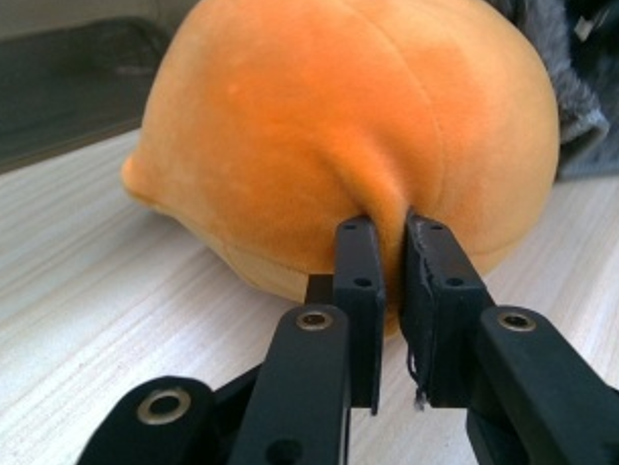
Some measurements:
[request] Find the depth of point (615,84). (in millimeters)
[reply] 199 millimeters
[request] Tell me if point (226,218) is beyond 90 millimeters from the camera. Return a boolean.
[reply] True
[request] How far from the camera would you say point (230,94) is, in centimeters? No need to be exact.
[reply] 13 centimeters
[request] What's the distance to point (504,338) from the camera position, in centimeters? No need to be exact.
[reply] 7 centimeters
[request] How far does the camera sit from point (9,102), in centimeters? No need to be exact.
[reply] 25 centimeters
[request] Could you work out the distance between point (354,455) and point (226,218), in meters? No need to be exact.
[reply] 0.09 meters
